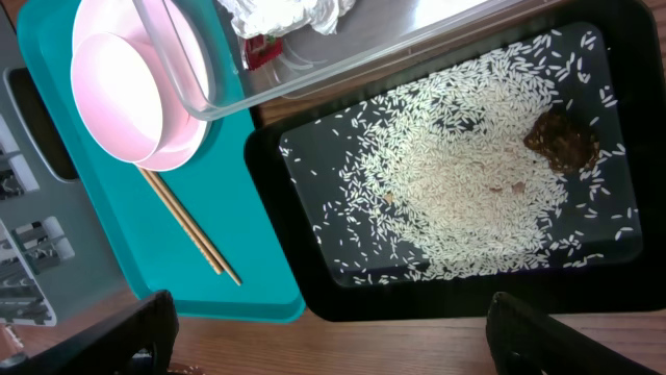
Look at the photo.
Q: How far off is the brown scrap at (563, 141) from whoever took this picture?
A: Roughly 8.1 in from the viewpoint.
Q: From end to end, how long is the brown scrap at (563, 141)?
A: Maybe 1.7 in.
